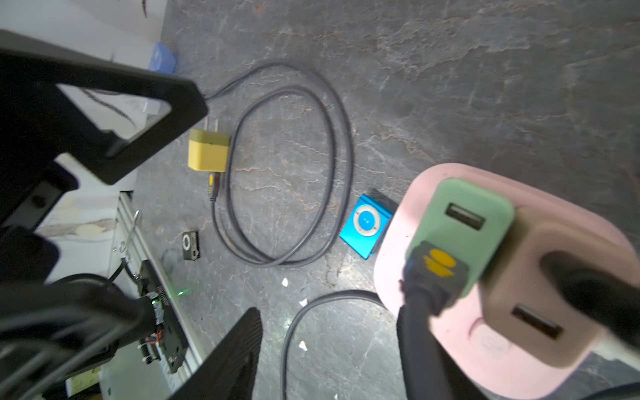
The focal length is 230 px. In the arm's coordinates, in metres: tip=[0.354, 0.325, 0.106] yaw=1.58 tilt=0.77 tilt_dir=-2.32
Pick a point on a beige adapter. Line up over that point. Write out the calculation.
Beige adapter: at (527, 313)
Spot straight below the gripper: (378, 283)
Gap right in the image ≈ 0.066 m
Gap up in the image ≈ 0.015 m (measured in the arm's xy plane; from this camera angle, the point appears below the landing spot)
Image right, in the arm's axes = (cos(yaw), sin(yaw)) = (cos(1.58), sin(1.58)) = (-0.009, 1.000)
Image up, in the arm's axes = (-sin(yaw), cos(yaw)) = (-1.000, -0.009)
Move = gap right · image right + gap up · image up = 0.066 · (-0.009, 1.000) + 0.015 · (-1.000, -0.009) = (-0.016, 0.066) m
Target = tip + move = (0.354, 0.325) + (-0.016, 0.066) = (0.338, 0.391) m
Distance to move = √((-0.016)² + 0.066²) = 0.068 m
Lined up to begin with (within 0.02 m)? 0.068 ≥ 0.02, so no
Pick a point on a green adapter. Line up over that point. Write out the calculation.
Green adapter: at (467, 218)
Spot straight below the gripper: (378, 283)
Gap right in the image ≈ 0.050 m
Gap up in the image ≈ 0.043 m
Image right, in the arm's axes = (cos(yaw), sin(yaw)) = (cos(1.58), sin(1.58)) = (-0.009, 1.000)
Image up, in the arm's axes = (-sin(yaw), cos(yaw)) = (-1.000, -0.009)
Move = gap right · image right + gap up · image up = 0.050 · (-0.009, 1.000) + 0.043 · (-1.000, -0.009) = (-0.043, 0.050) m
Target = tip + move = (0.354, 0.325) + (-0.043, 0.050) = (0.311, 0.375) m
Distance to move = √((-0.043)² + 0.050²) = 0.066 m
Lined up to begin with (within 0.02 m)? 0.066 ≥ 0.02, so no
